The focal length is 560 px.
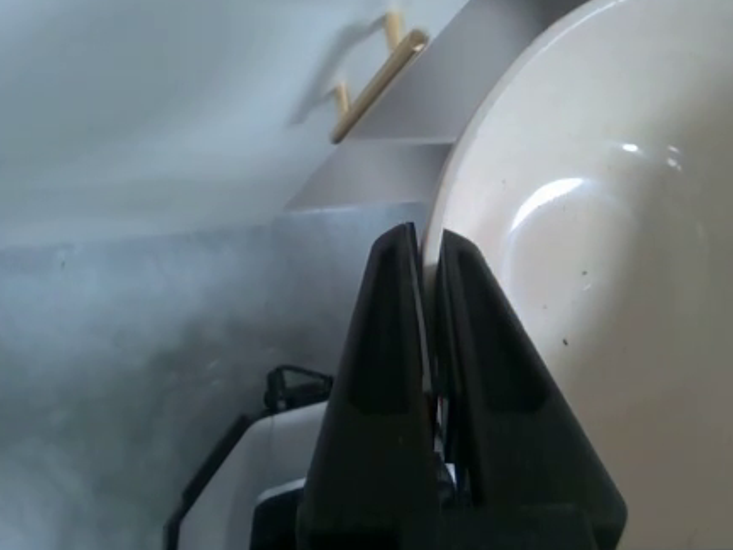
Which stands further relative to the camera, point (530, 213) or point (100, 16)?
point (100, 16)

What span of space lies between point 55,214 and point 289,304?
42.5 centimetres

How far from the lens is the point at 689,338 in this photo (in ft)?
0.547

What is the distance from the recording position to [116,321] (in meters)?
0.829

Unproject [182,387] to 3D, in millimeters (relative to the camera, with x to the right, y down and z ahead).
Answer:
(-282, 174, 857)

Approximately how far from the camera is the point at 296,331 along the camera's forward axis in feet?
3.055

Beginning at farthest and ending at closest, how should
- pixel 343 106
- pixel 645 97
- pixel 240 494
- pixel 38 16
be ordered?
pixel 240 494, pixel 343 106, pixel 38 16, pixel 645 97

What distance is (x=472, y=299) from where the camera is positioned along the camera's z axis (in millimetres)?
93

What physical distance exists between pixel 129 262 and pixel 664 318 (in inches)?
31.88

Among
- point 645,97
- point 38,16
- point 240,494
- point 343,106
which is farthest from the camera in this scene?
point 240,494

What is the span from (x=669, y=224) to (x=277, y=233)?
0.805m

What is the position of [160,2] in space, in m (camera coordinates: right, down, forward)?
(-0.093, -0.122, 0.249)

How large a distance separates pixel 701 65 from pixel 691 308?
72 mm

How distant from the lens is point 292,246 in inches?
36.99

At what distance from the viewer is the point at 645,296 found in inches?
6.63

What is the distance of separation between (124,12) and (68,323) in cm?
66.5

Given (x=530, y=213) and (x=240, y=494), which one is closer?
(x=530, y=213)

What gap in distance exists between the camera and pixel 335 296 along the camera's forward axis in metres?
0.962

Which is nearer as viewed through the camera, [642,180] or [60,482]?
[642,180]

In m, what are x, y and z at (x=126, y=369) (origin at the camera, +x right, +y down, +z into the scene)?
(-0.356, 0.140, 0.829)

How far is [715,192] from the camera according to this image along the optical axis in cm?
16.0

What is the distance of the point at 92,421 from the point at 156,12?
710 millimetres

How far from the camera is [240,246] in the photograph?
2.976 ft
